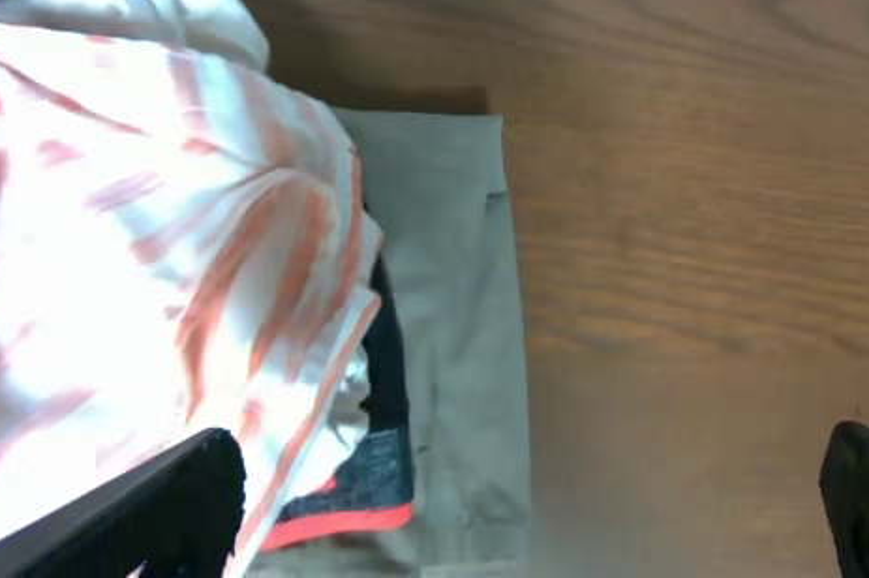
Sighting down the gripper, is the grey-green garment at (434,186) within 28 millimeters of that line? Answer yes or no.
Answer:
No.
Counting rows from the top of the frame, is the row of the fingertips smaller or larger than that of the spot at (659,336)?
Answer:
Larger.
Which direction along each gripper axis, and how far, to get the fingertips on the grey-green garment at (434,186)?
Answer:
Left by 47 millimeters; down by 46 millimeters; forward by 236 millimeters.
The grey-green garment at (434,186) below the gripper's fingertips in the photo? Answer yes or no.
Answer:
No.
